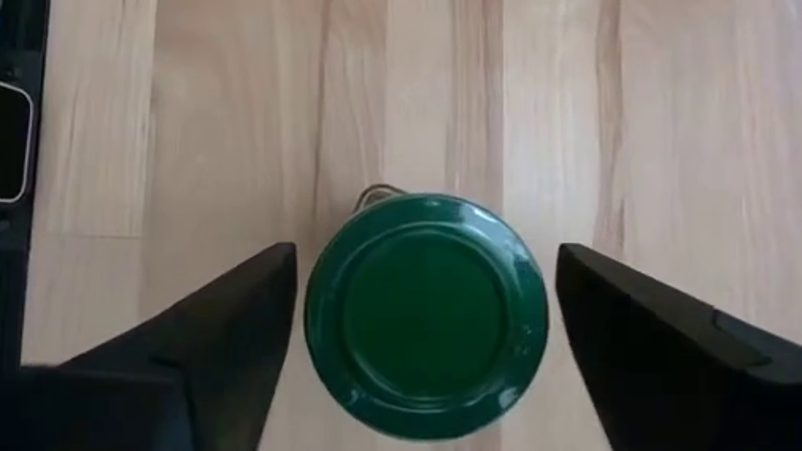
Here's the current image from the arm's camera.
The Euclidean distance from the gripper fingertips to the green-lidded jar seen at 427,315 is 1.8 cm.
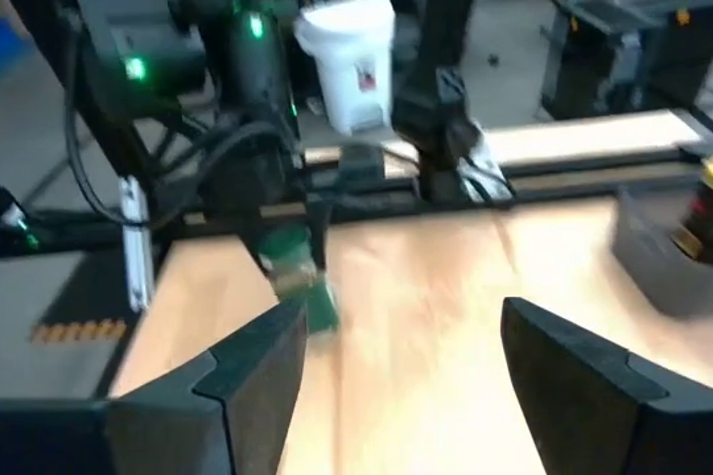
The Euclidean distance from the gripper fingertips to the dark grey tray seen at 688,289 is 37.9 cm.
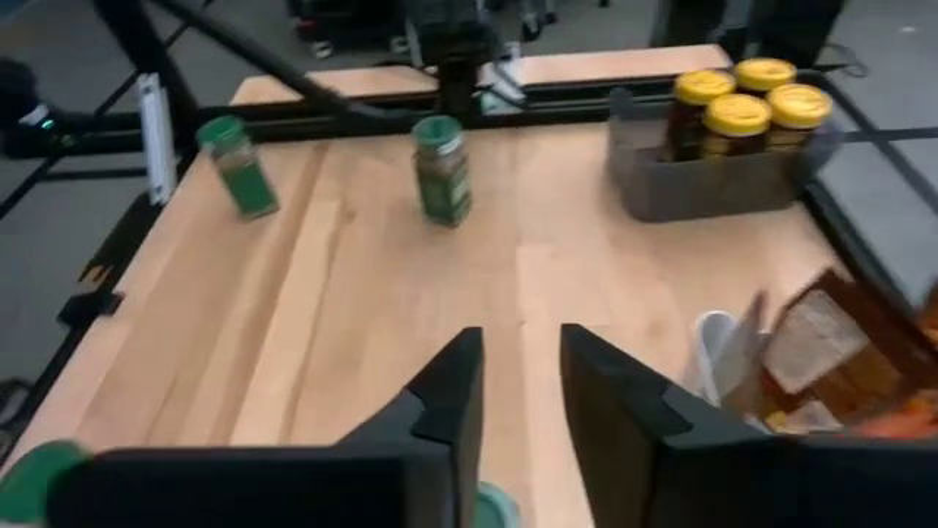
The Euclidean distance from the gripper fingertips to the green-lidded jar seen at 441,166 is 36.1 cm.
